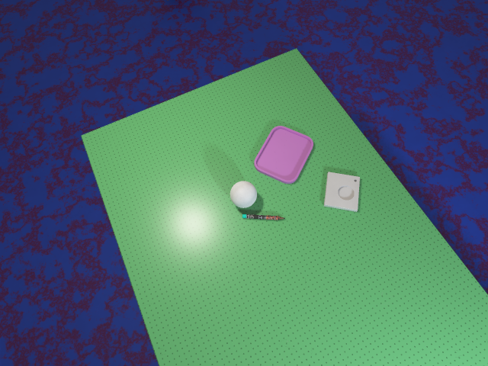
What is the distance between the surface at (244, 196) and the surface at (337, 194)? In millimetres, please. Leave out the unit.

216

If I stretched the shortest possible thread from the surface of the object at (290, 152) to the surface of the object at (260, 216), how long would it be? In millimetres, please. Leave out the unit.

84

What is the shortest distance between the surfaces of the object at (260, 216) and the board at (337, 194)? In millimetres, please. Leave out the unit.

94

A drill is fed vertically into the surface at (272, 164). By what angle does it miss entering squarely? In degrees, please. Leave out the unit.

0

